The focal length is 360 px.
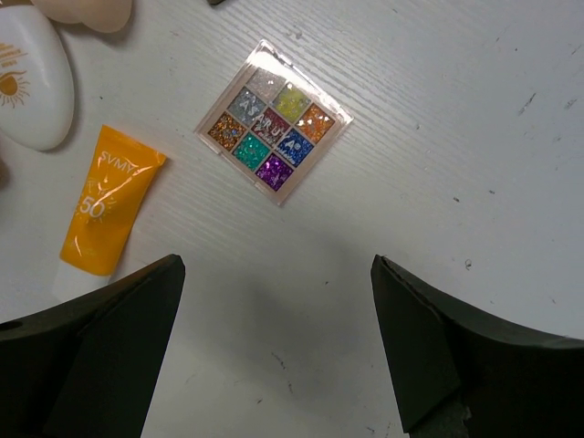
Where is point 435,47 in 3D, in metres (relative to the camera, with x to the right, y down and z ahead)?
(0.085, -0.105, 0.210)

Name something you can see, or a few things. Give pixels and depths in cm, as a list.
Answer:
- square multicolour palette (275, 121): 22.0 cm
- orange tube (105, 205): 21.6 cm
- white oval bottle (32, 77): 20.5 cm

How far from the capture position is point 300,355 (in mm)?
251

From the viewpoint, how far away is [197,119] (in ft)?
0.74

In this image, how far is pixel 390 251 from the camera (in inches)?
9.18

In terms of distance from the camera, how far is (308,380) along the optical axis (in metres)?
0.25

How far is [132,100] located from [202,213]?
83 millimetres

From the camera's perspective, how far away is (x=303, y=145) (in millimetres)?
222

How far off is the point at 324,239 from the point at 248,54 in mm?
124

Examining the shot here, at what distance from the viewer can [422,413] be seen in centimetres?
9.4

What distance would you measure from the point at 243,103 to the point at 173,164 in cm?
6.0

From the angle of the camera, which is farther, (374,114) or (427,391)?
(374,114)

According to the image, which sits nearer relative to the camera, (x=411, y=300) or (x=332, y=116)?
(x=411, y=300)

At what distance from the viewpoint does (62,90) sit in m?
0.21

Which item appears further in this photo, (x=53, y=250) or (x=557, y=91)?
(x=53, y=250)

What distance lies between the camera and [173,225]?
23.9cm

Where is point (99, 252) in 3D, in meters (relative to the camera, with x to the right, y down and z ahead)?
(-0.121, 0.018, 0.224)

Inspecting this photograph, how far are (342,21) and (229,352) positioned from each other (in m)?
0.23
